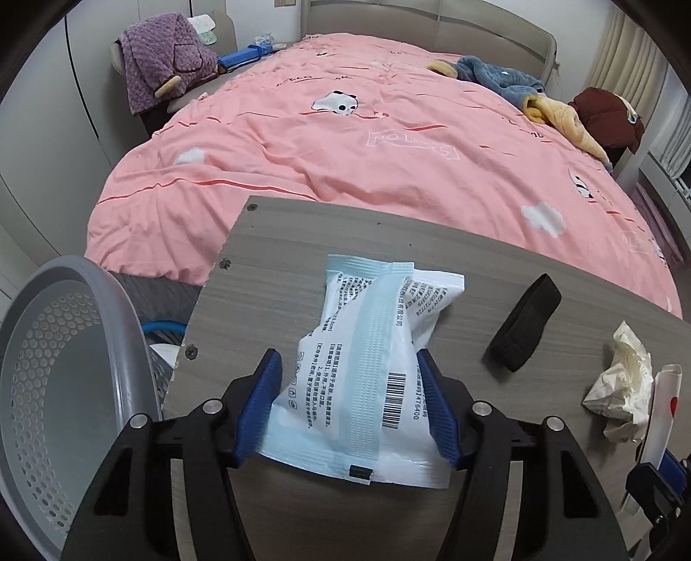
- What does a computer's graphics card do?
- It produces the images that are shown on the computer's screen.
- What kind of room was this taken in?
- It looks like a bedroom, with a bed covered in pink bedding behind a table.
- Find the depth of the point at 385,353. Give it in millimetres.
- Around 94 mm
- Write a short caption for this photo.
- A gripper reaches around a small item on a tabletop in a bedroom.
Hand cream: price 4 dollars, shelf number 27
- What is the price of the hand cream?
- The hand cream costs 4 dollars.
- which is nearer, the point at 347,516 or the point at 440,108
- The point at 347,516
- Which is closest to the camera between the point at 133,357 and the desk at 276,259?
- The point at 133,357
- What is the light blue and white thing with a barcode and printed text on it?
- A sealed packet
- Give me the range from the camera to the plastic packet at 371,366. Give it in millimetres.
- Around 92 mm
